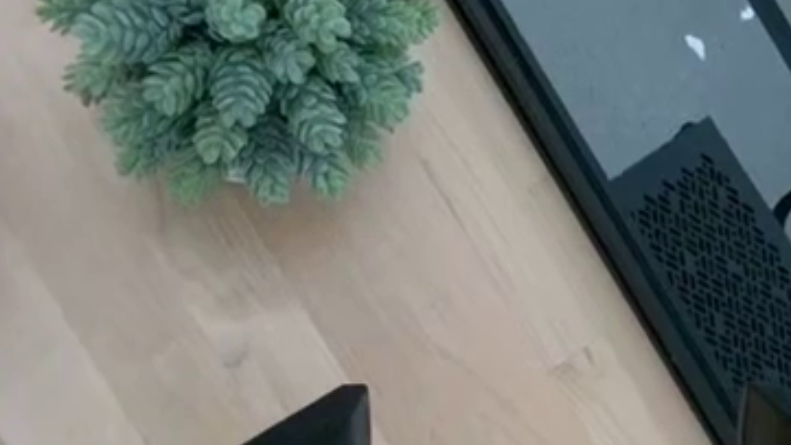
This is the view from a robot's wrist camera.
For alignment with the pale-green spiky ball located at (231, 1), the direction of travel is left.
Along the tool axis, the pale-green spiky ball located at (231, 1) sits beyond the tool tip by 15.5 centimetres.
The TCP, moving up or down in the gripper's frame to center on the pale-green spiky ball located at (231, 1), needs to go 6.4 centimetres up.
